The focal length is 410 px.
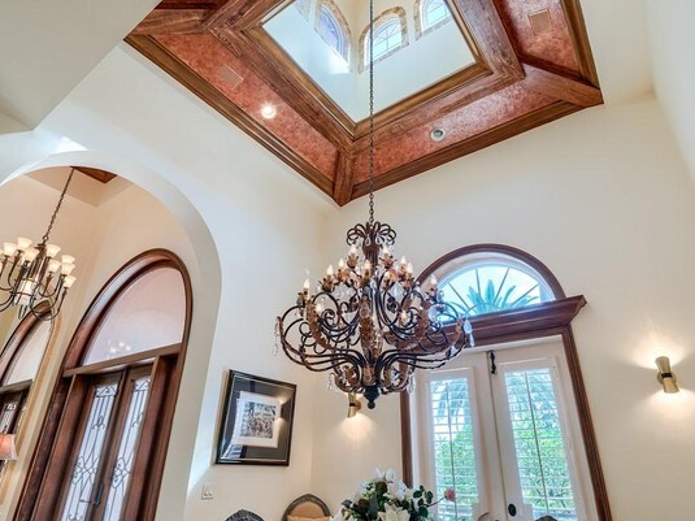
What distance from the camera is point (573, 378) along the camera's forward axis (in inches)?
122

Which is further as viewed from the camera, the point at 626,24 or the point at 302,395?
the point at 302,395

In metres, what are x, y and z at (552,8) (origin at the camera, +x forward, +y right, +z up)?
(3.24, 1.66, 2.03)

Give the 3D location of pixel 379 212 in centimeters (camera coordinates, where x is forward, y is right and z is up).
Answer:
(497, 41, 59)

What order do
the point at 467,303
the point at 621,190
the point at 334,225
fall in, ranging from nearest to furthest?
the point at 621,190
the point at 467,303
the point at 334,225

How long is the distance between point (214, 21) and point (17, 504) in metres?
5.14

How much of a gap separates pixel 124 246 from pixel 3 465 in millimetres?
2777

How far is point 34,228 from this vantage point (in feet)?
18.2

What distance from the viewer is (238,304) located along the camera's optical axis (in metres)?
3.98

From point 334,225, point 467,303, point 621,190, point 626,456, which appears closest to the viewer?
point 626,456

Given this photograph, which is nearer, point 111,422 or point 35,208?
point 111,422

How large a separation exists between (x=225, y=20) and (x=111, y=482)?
4.41 metres

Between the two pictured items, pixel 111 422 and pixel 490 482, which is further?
pixel 111 422

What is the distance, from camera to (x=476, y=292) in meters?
3.99

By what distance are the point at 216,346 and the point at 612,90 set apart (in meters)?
4.22

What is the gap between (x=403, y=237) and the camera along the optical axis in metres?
4.62

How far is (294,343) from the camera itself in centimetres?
446

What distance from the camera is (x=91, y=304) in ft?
17.3

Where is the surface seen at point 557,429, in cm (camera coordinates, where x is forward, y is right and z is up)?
(312, 165, -133)

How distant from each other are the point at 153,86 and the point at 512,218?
3479mm

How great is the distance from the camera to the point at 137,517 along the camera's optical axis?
11.9 ft

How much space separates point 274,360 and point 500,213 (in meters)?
2.72

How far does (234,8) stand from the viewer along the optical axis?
3263mm
